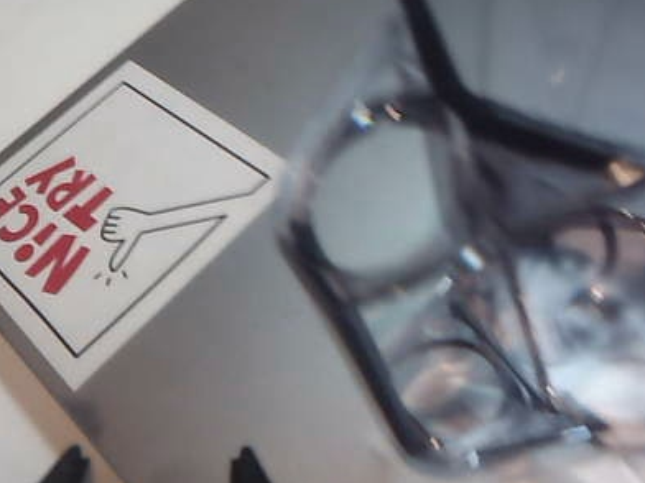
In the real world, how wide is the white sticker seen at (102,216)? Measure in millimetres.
Best guess: 91 millimetres.
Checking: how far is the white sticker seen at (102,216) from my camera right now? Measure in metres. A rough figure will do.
I'd estimate 0.24 metres.
